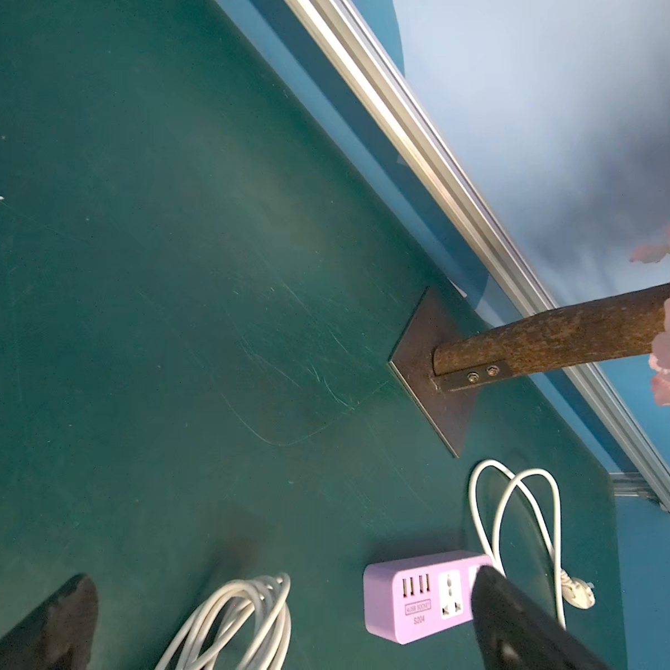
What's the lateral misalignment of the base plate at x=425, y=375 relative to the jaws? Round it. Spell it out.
right by sixteen centimetres
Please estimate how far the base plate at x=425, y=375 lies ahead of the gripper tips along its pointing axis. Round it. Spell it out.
thirty centimetres
